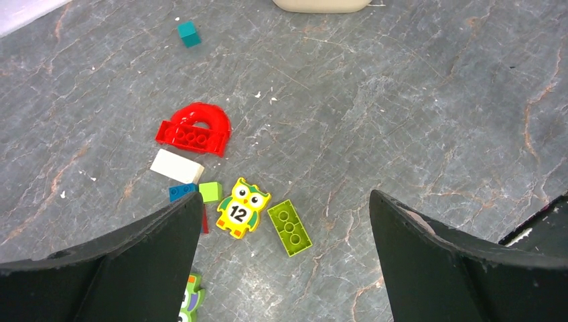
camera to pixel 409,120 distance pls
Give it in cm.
41.1
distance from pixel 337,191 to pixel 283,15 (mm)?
298
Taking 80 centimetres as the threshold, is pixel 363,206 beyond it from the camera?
Nope.
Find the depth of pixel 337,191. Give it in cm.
39.0
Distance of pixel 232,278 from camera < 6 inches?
Nope.
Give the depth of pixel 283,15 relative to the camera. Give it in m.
0.471
